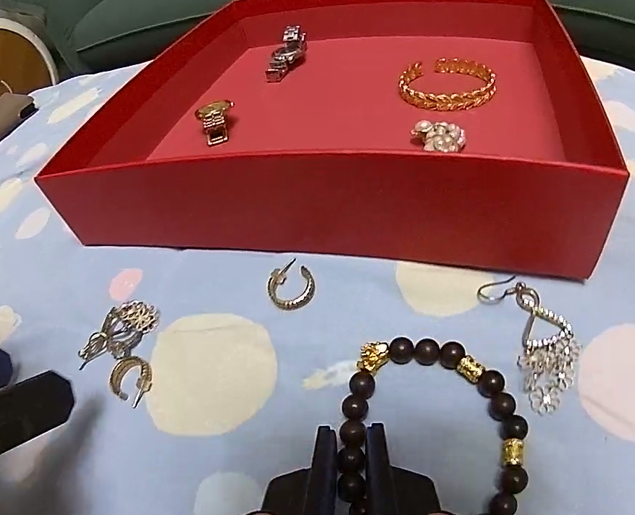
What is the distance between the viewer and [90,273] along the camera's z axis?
20.2cm

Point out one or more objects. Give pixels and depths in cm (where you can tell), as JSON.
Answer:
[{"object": "gold bangle", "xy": [447, 84]}, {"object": "gold watch", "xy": [216, 119], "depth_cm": 24.4}, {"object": "red tray", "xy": [349, 207], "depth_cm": 14.9}, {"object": "dark bead bracelet", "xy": [499, 410]}, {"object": "silver watch", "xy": [285, 53], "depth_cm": 29.9}, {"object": "silver drop earring", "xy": [548, 354], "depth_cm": 12.7}]

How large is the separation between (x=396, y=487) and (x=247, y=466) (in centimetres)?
5.7

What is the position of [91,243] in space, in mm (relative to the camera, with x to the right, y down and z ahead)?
(-118, -11, 213)

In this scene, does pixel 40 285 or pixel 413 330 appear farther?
pixel 40 285

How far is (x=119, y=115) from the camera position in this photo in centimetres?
23.1

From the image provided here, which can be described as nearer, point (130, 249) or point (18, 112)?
point (130, 249)

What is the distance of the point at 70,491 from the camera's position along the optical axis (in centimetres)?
12.7

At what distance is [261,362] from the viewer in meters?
0.147

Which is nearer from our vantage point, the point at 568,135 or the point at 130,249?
the point at 568,135

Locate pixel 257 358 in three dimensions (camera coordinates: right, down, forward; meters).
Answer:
(-0.021, 0.034, 0.149)

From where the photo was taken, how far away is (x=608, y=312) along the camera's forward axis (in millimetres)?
131

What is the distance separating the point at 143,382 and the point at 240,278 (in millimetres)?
56

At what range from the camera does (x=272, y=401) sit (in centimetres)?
13.7

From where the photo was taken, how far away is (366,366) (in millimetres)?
135

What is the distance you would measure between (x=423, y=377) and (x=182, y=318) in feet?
0.310

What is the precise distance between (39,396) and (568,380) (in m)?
0.168

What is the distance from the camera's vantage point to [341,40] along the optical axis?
0.324m
